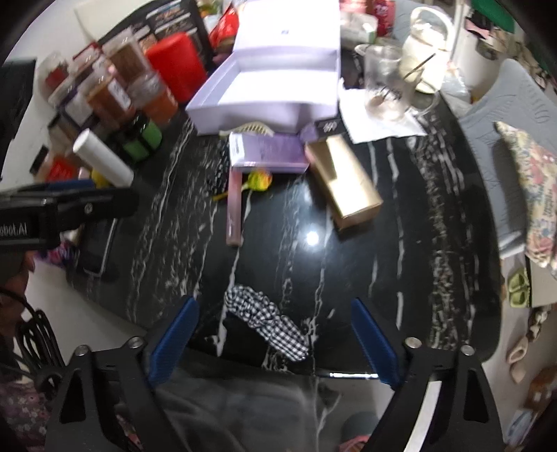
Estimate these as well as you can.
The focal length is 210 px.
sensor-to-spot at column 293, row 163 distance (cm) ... 23
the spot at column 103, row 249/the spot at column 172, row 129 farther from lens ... spot at column 172, row 129
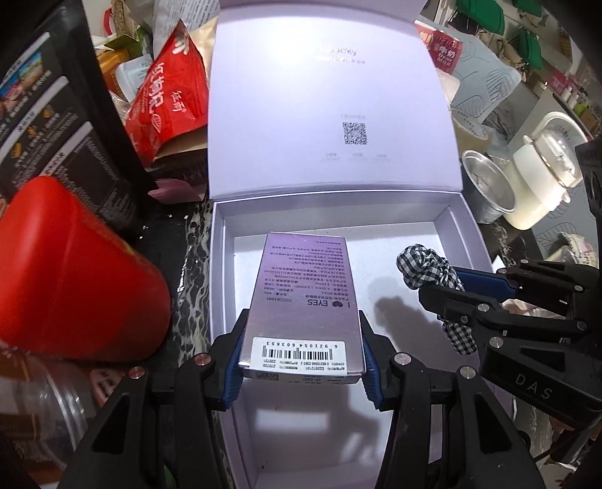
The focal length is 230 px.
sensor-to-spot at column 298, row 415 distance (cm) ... 15
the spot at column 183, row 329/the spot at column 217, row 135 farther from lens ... spot at column 183, row 329
